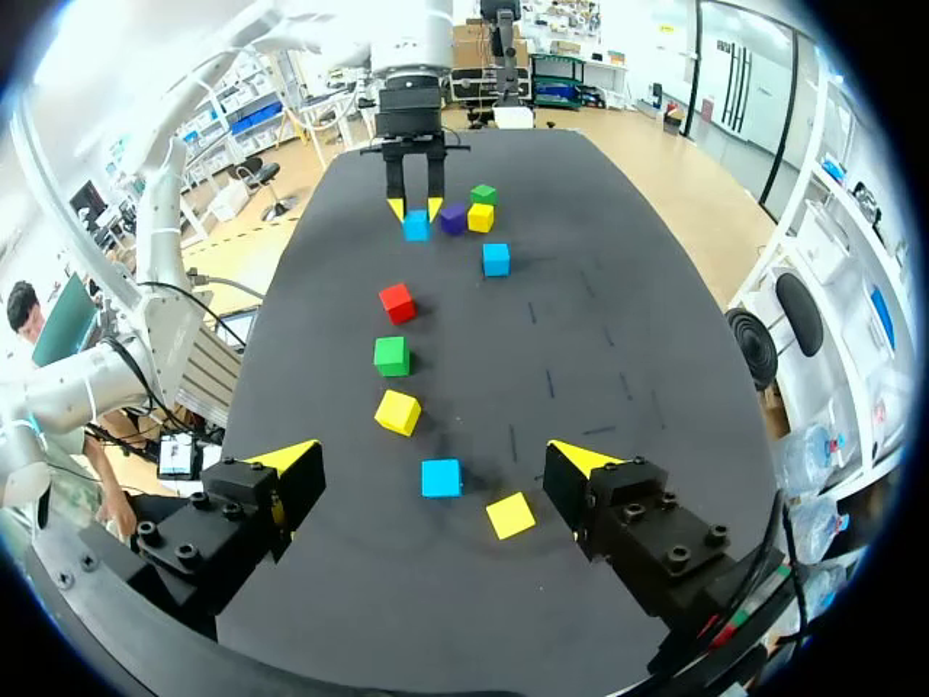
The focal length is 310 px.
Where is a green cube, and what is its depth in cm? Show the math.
Position in the image: (392, 352)
Opposite edges: (391, 337), (391, 376)
Size in pixels = 376 - 337 = 39 px
Physical size ~ 4.0 cm
Distance = focal length * physical size / size in pixels = 310 * 4.0 / 39 = 31.8 cm
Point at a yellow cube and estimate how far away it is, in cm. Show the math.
Position in the image: (398, 413)
Opposite edges: (390, 430), (405, 395)
Size in pixels = sqrt((405 - 390)**2 + (430 - 395)**2) = 38 px
Physical size ~ 3.4 cm
Distance = focal length * physical size / size in pixels = 310 * 3.4 / 38 = 27.7 cm
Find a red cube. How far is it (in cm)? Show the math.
Position in the image: (398, 304)
Opposite edges: (390, 287), (406, 320)
Size in pixels = sqrt((406 - 390)**2 + (320 - 287)**2) = 37 px
Physical size ~ 4.2 cm
Distance = focal length * physical size / size in pixels = 310 * 4.2 / 37 = 35.2 cm
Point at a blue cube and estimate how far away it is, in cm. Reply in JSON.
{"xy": [440, 472], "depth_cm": 23.2}
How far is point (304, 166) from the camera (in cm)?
251.7
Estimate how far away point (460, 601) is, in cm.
19.1
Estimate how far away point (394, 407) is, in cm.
26.8
